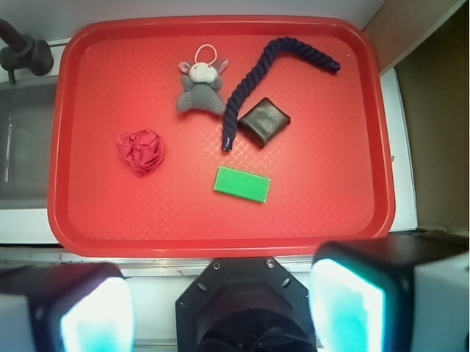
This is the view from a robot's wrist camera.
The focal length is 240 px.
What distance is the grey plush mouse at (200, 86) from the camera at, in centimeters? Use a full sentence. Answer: The camera is separated from the grey plush mouse at (200, 86) by 26.5 centimeters.
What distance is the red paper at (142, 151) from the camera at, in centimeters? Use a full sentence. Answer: The camera is separated from the red paper at (142, 151) by 25.9 centimeters.
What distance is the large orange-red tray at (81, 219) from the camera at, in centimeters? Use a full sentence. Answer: The camera is separated from the large orange-red tray at (81, 219) by 27.5 centimeters.
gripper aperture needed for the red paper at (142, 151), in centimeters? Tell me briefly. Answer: In reality, the red paper at (142, 151) is 4.5 centimeters wide.
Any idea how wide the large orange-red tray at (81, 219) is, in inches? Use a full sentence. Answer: Width-wise, the large orange-red tray at (81, 219) comes in at 15.7 inches.
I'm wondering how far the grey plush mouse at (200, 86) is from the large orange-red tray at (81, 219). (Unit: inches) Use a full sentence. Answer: The real-world distance between the large orange-red tray at (81, 219) and the grey plush mouse at (200, 86) is approximately 8.0 inches.
